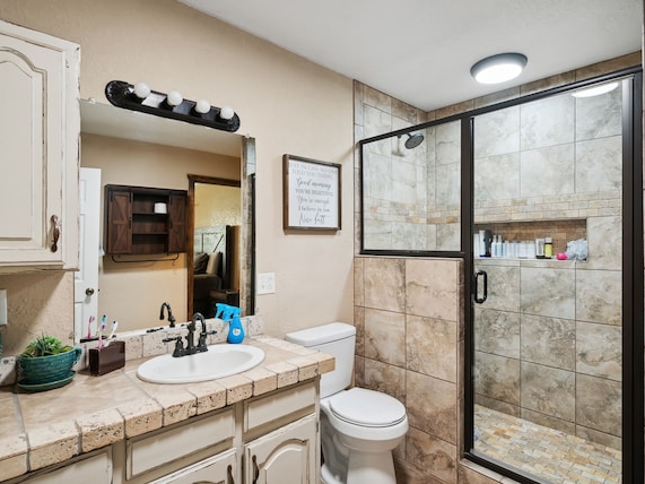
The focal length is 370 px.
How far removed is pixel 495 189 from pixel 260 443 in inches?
97.0

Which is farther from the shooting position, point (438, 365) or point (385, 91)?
point (385, 91)

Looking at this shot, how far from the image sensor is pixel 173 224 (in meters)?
1.75

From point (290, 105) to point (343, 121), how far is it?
0.46 meters

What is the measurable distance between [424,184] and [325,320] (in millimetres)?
1605

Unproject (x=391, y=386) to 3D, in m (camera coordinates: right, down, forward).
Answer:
(0.44, 0.92, 2.31)

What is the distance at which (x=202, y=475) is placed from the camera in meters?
1.24

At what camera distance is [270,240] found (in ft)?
6.90

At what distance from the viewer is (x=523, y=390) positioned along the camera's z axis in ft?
8.72

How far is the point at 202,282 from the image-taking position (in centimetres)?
184

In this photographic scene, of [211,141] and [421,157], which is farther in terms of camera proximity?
[421,157]

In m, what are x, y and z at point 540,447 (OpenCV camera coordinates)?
(1.41, 1.32, 2.31)

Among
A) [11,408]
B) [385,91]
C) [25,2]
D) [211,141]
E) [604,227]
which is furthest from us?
[385,91]

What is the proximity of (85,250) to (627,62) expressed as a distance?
10.4 ft

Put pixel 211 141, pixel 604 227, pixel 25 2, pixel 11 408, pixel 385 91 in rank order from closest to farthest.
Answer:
1. pixel 11 408
2. pixel 25 2
3. pixel 211 141
4. pixel 604 227
5. pixel 385 91

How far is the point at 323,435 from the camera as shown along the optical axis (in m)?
2.15

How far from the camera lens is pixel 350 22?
192 cm

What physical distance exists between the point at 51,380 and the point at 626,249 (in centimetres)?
223

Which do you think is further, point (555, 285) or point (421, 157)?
point (421, 157)

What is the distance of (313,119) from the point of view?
232 cm

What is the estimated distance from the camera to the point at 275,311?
6.94ft

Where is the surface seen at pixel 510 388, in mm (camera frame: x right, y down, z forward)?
(1423, 1108, 2727)

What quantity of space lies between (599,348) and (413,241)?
145 centimetres
